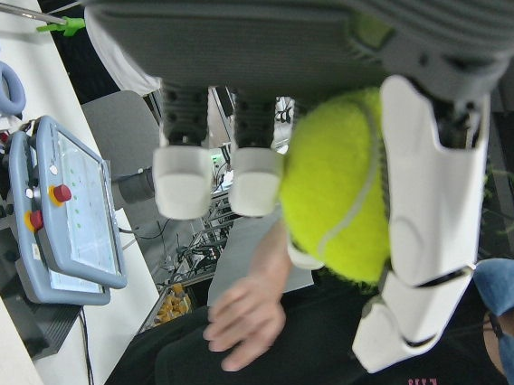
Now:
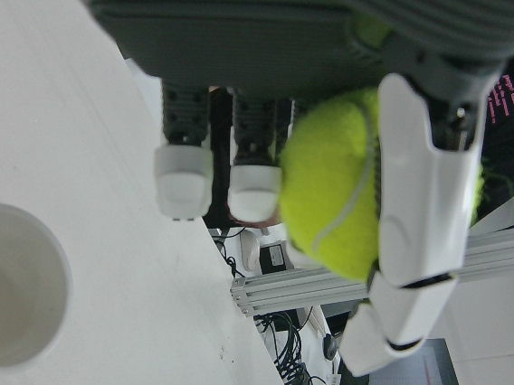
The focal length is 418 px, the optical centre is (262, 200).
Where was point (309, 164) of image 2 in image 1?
moved
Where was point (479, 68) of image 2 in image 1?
on the gripper
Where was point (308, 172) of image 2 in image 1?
moved
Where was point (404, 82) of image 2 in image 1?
on the gripper
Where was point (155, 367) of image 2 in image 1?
out of view
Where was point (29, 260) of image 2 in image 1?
out of view
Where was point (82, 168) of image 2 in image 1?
out of view
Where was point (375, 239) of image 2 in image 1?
moved
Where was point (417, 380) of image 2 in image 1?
out of view
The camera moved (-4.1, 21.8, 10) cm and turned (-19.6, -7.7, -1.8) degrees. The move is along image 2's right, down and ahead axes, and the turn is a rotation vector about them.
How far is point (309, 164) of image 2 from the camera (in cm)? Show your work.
Same point in image 1: it moved, so can't triangulate
Depth ≈ 11.6 cm
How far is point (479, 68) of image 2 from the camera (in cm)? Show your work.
Same point in image 1: it moves with the camera, so can't triangulate
Depth ≈ 7.1 cm
